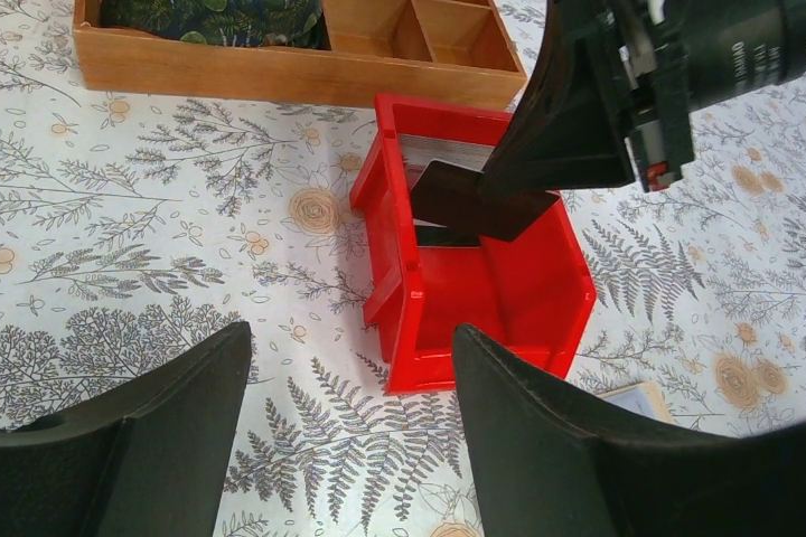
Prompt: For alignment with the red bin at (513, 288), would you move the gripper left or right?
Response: My answer: right.

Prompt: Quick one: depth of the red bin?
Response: It's roughly 34.3 cm from the lens.

